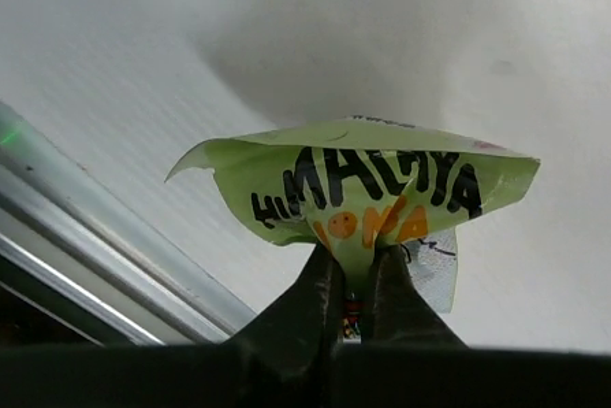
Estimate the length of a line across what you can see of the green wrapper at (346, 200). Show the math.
True size ≈ 3.5 cm
Endpoints: (335, 256), (363, 117)
Size in the image = √((363 − 335)² + (256 − 117)²) = 142 px
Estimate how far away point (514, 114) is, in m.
0.163
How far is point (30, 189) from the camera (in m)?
0.193
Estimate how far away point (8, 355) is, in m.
0.034
